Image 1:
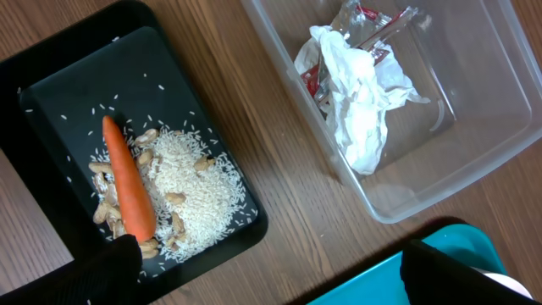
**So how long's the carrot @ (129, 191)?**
approx. 13.6 centimeters

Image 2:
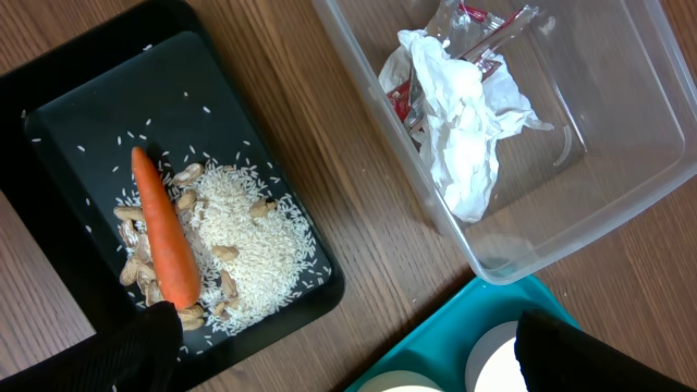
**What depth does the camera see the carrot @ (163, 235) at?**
approx. 27.9 centimeters

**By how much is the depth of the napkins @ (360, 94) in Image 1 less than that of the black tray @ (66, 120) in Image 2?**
3.9 centimeters

